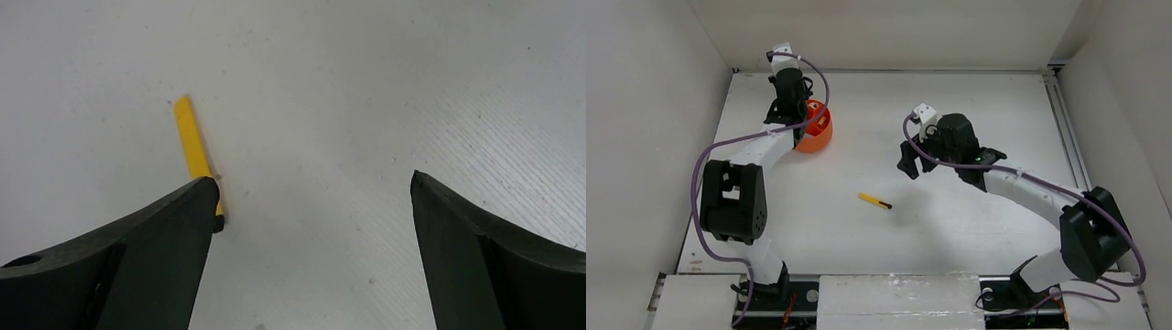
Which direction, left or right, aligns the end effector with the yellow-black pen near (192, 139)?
Left.

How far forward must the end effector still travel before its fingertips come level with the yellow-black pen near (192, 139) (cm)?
Around 10.4 cm.

